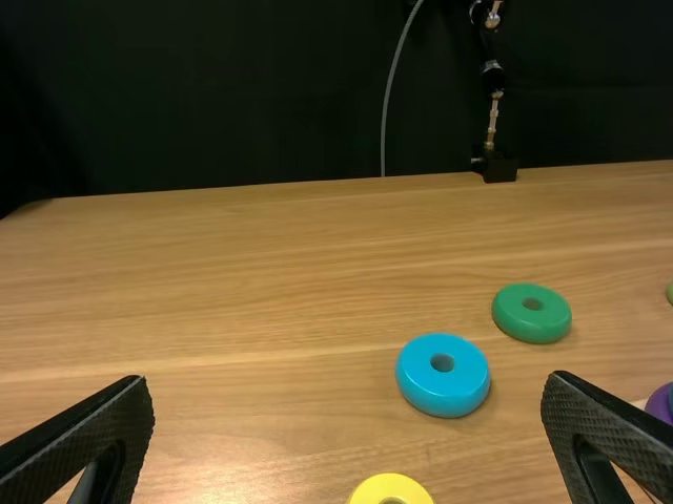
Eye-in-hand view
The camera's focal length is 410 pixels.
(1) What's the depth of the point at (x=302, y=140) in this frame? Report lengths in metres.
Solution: 0.672
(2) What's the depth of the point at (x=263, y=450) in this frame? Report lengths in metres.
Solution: 0.242
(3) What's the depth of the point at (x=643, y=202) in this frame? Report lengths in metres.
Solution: 0.513
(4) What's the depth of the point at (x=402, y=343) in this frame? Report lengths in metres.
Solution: 0.315
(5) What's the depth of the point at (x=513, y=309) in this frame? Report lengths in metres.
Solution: 0.316
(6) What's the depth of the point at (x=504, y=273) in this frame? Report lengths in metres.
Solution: 0.390
